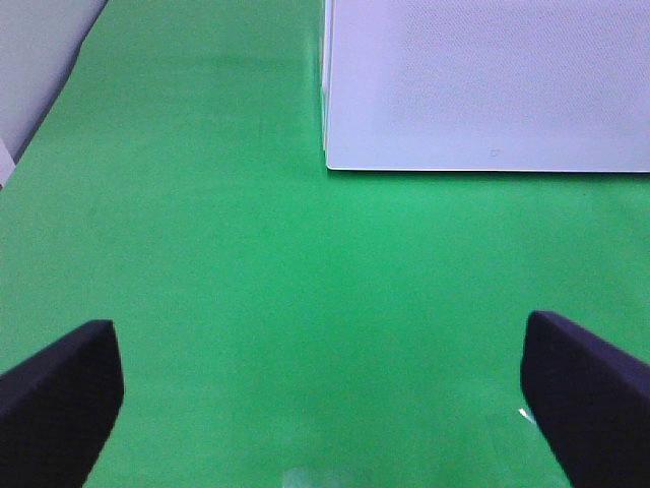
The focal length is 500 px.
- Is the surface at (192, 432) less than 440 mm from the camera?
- Yes.
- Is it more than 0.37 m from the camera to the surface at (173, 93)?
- Yes.
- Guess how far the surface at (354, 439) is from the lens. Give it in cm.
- I'd say 34.3 cm.
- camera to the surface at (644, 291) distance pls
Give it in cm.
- Estimated at 42.4 cm.
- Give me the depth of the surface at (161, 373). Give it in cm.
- It's about 37.5 cm away.
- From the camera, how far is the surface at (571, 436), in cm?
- It's 10.3 cm away.
